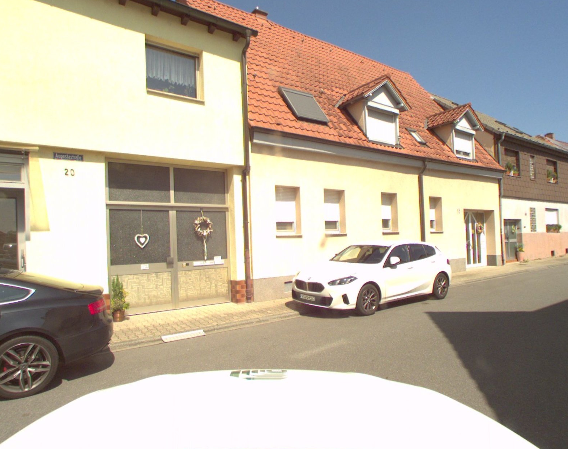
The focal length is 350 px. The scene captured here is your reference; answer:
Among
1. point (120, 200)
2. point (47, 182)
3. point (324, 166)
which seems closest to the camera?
point (47, 182)

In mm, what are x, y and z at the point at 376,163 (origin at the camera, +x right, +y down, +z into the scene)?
(2907, -1918, 11679)

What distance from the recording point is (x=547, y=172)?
20.5 meters

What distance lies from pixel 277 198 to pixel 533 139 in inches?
647

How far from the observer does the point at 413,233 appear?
41.7 ft

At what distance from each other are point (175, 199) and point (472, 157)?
517 inches

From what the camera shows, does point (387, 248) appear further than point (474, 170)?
No

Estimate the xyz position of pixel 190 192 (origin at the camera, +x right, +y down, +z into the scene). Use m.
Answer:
(-2.23, -0.73, 8.13)

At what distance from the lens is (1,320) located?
11.1 ft

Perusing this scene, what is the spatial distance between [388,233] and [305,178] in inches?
150

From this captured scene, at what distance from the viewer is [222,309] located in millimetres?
7727

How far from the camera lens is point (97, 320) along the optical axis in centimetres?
402

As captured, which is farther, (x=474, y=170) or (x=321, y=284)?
(x=474, y=170)

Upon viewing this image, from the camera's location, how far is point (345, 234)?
10668mm

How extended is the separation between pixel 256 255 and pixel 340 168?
390 cm

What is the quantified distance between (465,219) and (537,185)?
6.95 m

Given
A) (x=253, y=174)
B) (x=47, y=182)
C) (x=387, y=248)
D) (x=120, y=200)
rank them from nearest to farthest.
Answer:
(x=47, y=182) < (x=120, y=200) < (x=387, y=248) < (x=253, y=174)

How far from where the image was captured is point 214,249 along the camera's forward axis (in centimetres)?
847

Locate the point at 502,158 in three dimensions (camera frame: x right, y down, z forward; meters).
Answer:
(9.92, -2.98, 17.20)

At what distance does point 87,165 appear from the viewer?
651 cm

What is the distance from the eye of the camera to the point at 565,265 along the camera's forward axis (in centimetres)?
1666

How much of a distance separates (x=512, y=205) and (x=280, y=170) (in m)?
13.8

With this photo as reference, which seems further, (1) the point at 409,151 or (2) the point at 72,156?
(1) the point at 409,151
